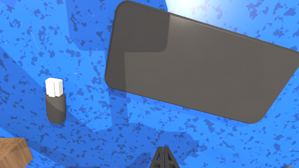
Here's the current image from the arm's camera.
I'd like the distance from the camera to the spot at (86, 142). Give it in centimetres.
18.1 cm
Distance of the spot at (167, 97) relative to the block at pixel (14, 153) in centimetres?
17.3 cm
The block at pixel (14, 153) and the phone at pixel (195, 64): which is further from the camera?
The block
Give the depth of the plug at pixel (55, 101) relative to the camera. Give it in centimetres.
14.6 cm
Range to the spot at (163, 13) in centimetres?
11.6 cm
